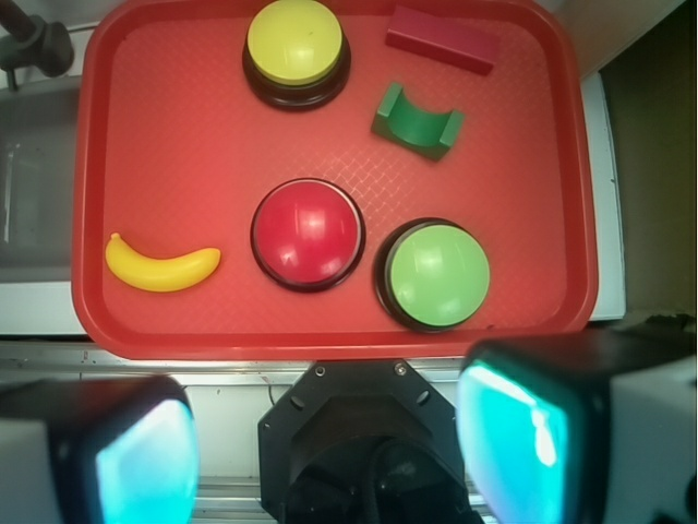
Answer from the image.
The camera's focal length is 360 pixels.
Query: The yellow button at (295,35) stays where it is. Does the red tray at (182,153) need to be moved left or right to reach it?
Result: right
Query: Horizontally, relative to the red tray at (182,153), is the red button at (307,224) left or right in the picture?
Result: right
Query: Is the 10 cm opening of the gripper too small for the red button at (307,224)? (Y/N)
Result: N
Query: For moving the red tray at (182,153) to the yellow button at (295,35), state the direction in the image: up or down.
Result: up
Query: Compared to the yellow button at (295,35), which way vertically is the red button at (307,224) in the image, down or up?
Result: down
